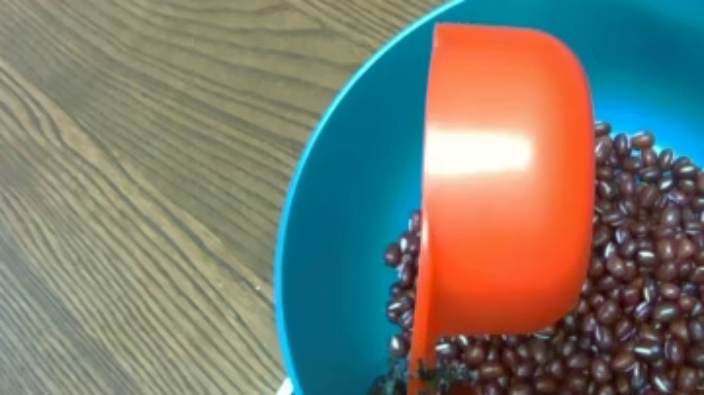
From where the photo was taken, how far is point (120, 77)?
1.245 ft

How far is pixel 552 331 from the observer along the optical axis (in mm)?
194

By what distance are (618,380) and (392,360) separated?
71mm

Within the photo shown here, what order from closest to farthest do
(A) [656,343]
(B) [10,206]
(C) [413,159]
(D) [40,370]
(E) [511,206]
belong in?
1. (E) [511,206]
2. (A) [656,343]
3. (C) [413,159]
4. (D) [40,370]
5. (B) [10,206]

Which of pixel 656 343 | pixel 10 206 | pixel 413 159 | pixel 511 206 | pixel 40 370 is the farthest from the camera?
pixel 10 206

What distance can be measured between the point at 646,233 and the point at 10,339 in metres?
0.306

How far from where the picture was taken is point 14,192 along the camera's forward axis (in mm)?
376

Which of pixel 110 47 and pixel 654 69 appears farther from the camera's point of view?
pixel 110 47

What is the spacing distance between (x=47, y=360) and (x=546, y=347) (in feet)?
0.816

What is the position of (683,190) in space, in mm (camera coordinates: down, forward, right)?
(-2, 200, 111)

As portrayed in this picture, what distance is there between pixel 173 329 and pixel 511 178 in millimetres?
246

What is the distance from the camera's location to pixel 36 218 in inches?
14.36

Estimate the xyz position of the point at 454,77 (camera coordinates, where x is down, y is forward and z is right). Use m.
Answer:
(-0.020, 0.104, 0.017)

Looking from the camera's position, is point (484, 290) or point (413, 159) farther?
point (413, 159)

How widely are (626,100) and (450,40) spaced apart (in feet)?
0.423

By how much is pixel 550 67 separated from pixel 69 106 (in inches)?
13.46

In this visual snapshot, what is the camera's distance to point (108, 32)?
1.299 feet

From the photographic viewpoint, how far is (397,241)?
22.7 cm

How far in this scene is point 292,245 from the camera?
187 mm

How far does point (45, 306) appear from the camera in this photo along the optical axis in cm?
34.2

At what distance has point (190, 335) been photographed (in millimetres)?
306

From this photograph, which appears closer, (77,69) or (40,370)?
(40,370)

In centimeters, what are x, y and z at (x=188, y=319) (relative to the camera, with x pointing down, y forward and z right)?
(5.6, 30.9, -7.4)
